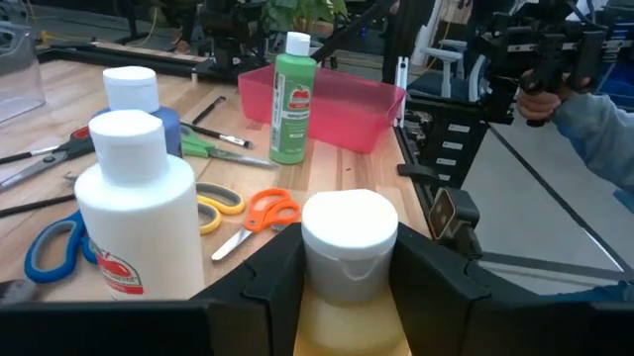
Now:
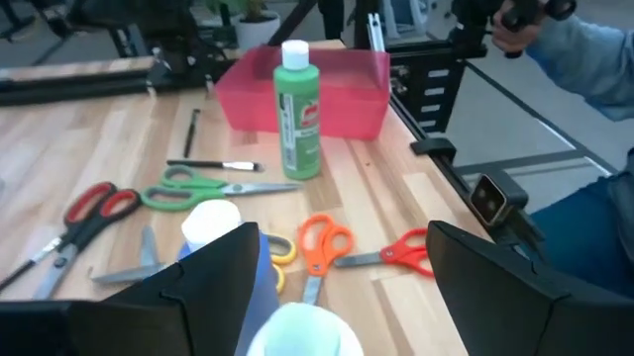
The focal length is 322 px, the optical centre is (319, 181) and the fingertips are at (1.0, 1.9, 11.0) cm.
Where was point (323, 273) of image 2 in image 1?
[256, 229]
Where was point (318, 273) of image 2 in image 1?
[251, 227]
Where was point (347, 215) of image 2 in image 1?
[305, 198]
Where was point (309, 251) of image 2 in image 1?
[254, 211]
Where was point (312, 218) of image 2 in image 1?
[272, 190]
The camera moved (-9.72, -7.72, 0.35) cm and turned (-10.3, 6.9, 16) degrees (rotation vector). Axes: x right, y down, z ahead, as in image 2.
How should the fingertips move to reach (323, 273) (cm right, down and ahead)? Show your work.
In image 1: (256, 229)
Lens distortion: small
Corrected for the turn = (256, 229) rotated by (10.3, -6.9, -16) degrees = (224, 193)
Shift in x = 224 - 323 = -99 px
Pixels from centre = 224 - 319 = -95 px
Depth = (focal length * move right - pixels from centre * move ahead) / shift = (322 * (-9.72) - (-95) * 0.35) / (-99) = (-3129.84 - (-33.25)) / (-99) = -3096.59 / (-99) = 31.3 cm
Right of the camera = (x - centre x) * depth / focal length = (323 - 319) * 31.3 / 322 = 0.4 cm
Down from the camera = (y - centre y) * depth / focal length = (273 - 181) * 31.3 / 322 = 8.9 cm
From the fingertips = (right, down, depth) - fingertips = (0.4, 8.9, 31.3) - (1.0, 1.9, 11.0) = (-0.6, 7.0, 20.3) cm
Between the fingers? no
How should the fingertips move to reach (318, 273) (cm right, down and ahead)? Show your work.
In image 1: (251, 227)
Lens distortion: small
Corrected for the turn = (251, 227) rotated by (10.3, -6.9, -16) degrees = (219, 193)
Shift in x = 219 - 318 = -99 px
Pixels from centre = 219 - 319 = -100 px
Depth = (focal length * move right - pixels from centre * move ahead) / shift = (322 * (-9.72) - (-100) * 0.35) / (-99) = (-3129.84 - (-35)) / (-99) = -3094.84 / (-99) = 31.3 cm
Right of the camera = (x - centre x) * depth / focal length = (318 - 319) * 31.3 / 322 = -0.1 cm
Down from the camera = (y - centre y) * depth / focal length = (273 - 181) * 31.3 / 322 = 8.9 cm
From the fingertips = (right, down, depth) - fingertips = (-0.1, 8.9, 31.3) - (1.0, 1.9, 11.0) = (-1.1, 7.0, 20.3) cm
Between the fingers? no
